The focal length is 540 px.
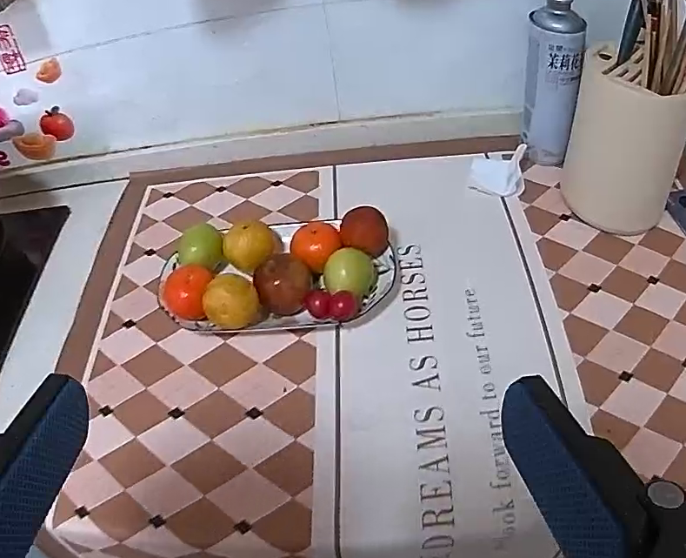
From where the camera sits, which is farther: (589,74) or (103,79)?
(103,79)

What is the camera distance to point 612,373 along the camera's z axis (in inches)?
19.71

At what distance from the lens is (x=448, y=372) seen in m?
0.528

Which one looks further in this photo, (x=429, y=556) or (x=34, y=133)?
(x=34, y=133)

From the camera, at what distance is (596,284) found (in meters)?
0.577

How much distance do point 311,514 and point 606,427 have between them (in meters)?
0.287

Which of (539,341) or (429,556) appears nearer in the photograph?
(429,556)

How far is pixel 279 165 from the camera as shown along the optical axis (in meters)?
0.778

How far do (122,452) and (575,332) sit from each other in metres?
0.485

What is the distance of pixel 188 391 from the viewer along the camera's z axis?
21.21 inches

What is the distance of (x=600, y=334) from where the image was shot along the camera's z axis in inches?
20.96

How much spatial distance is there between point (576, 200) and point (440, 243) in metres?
0.190

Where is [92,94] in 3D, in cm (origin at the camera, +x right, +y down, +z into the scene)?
(-36.7, -26.9, 69.7)

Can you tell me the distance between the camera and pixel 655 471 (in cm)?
42.5

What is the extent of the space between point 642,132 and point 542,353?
265 mm

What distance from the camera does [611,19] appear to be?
626 millimetres

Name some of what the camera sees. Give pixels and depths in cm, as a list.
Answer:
- cream utensil holder [627, 152]: 53.9 cm
- checkered runner [209, 422]: 51.3 cm
- spray can [553, 74]: 61.6 cm

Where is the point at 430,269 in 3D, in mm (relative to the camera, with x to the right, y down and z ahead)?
(102, -10, 619)
